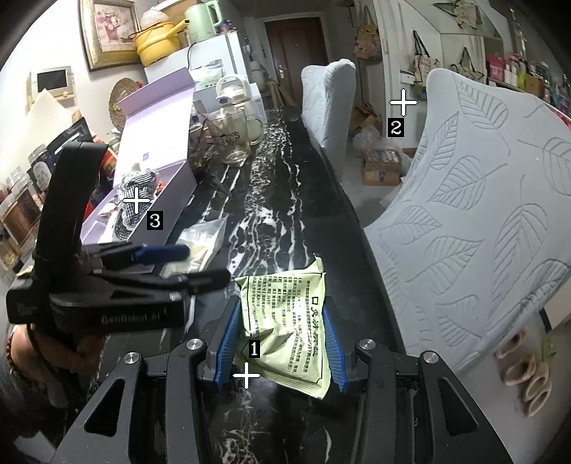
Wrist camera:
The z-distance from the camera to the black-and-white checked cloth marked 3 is 279 mm.
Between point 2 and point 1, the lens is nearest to point 1.
